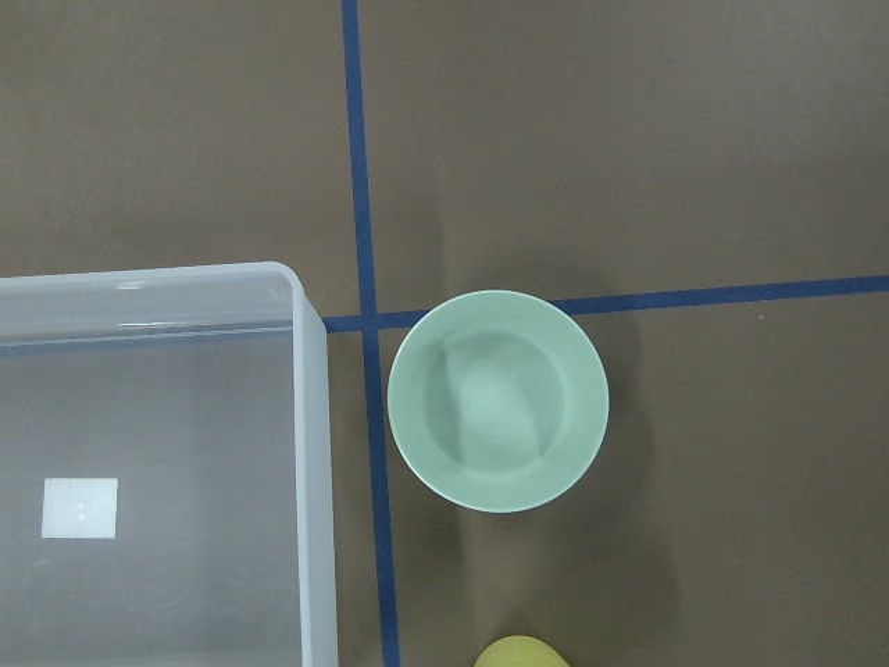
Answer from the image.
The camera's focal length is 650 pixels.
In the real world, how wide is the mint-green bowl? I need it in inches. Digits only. 5
